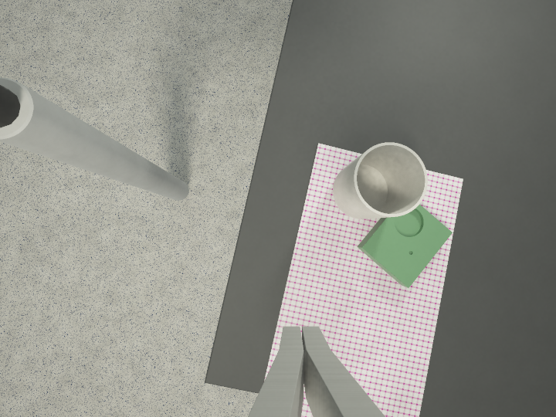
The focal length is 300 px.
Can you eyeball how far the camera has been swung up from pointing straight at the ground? 5 deg
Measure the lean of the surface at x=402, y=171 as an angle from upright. 0 deg
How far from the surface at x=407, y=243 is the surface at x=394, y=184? 88 mm
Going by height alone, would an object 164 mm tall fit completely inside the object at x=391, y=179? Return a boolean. false
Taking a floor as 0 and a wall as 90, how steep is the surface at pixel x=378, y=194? 0 deg
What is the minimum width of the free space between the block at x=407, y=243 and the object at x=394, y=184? 6 mm
